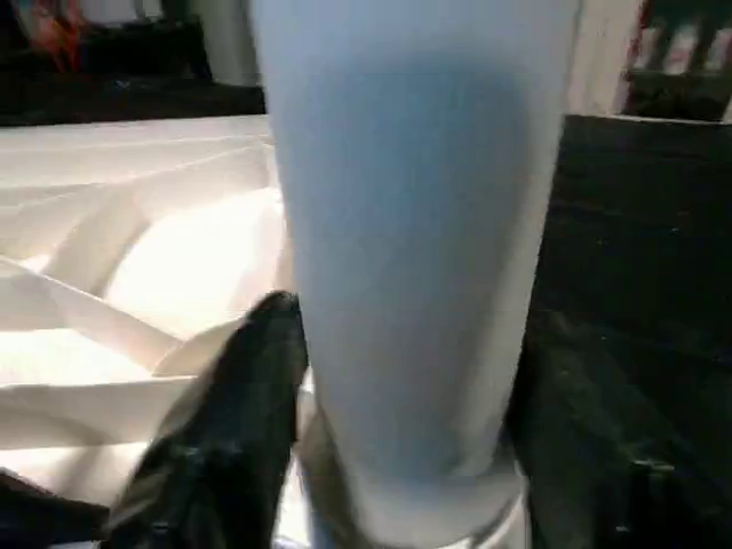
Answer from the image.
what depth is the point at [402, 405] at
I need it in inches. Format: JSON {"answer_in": 2.6}
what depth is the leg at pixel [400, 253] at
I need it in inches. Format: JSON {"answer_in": 2.0}
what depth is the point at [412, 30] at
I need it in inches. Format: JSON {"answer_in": 1.6}
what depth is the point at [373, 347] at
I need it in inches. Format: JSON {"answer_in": 2.4}
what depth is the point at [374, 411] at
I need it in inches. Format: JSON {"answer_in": 2.7}
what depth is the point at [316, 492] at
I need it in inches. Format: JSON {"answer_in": 3.3}
